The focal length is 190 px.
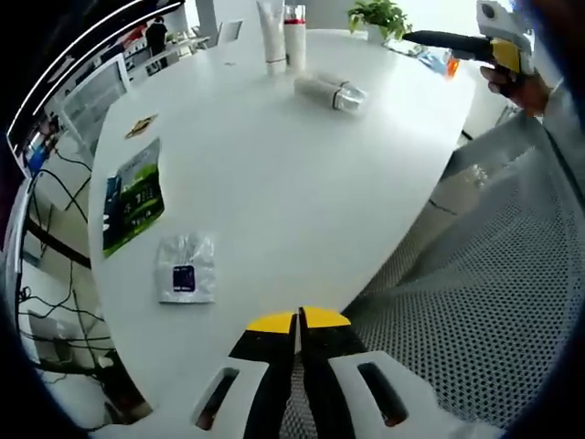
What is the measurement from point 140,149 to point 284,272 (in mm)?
308

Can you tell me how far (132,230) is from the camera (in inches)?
6.29

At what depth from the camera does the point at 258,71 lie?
341mm

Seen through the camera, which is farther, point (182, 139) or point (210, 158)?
point (182, 139)

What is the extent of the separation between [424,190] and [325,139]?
0.13m

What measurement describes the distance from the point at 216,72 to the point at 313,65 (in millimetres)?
251

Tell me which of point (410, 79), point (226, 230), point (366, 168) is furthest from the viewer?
point (410, 79)

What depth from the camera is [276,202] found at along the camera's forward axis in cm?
17.3

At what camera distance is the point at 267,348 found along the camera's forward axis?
0.07 metres

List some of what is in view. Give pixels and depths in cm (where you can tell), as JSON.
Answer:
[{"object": "potted plant", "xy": [379, 17]}, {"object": "small clear sachet", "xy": [186, 268]}, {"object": "white tube", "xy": [271, 35]}, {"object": "red pump", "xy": [294, 37]}, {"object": "grey mesh chair", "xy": [475, 274]}, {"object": "green leaflet", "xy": [132, 197], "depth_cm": 17.8}]

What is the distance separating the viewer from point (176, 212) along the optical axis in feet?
0.56

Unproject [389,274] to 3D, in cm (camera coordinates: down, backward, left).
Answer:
(4.6, -14.3, -7.8)

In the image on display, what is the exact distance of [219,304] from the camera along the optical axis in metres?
0.13

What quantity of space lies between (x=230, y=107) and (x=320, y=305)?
11.74 inches

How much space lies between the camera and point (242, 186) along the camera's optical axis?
0.600 feet

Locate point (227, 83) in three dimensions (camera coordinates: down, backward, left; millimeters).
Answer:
(-285, -315, 145)

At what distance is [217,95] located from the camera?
28.8 cm

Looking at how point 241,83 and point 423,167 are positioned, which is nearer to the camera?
point 423,167
